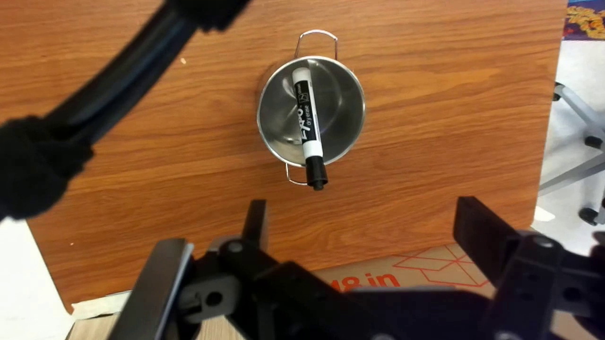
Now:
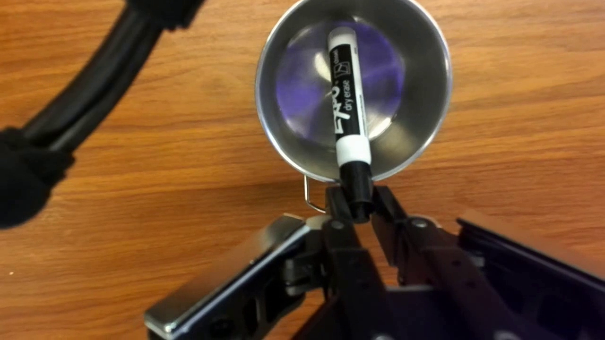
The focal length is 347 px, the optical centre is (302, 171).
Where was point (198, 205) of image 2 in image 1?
[208, 184]
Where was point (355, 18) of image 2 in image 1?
[309, 61]
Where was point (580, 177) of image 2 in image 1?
[445, 147]
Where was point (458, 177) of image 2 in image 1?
[375, 152]
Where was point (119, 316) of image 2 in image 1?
hidden
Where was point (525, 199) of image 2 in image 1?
[414, 163]
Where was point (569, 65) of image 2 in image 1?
[436, 82]
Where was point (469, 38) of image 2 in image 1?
[378, 68]
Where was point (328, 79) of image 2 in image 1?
[294, 100]
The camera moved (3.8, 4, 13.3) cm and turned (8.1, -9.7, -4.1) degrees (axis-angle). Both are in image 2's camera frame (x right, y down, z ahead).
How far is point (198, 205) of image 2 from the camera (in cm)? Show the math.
Match in image 1: (208, 184)
Lens distortion: small
With the camera's turn undone = (208, 184) rotated by (-8.1, 9.7, 4.1) degrees = (266, 228)
Disparity in x = 266 - 198 = 68 px
Pixels from centre = 266 - 302 = -36 px
Depth = (focal length * move right - pixels from centre * move ahead) / disparity = (347 * 3.8 - (-36) * 13.3) / 68 = (1318.6 - (-478.8)) / 68 = 1797.4 / 68 = 26.4 cm
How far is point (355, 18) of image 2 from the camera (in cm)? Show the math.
Match in image 1: (309, 61)
Lens distortion: small
With the camera's turn undone = (309, 61) rotated by (-8.1, 9.7, 4.1) degrees = (373, 114)
Disparity in y = 114 - 18 = 96 px
Pixels from centre = 114 - 171 = -57 px
Depth = (focal length * move down - pixels from centre * move ahead) / disparity = (347 * 4 - (-57) * 13.3) / 96 = (1388 - (-758.1)) / 96 = 2146.1 / 96 = 22.4 cm
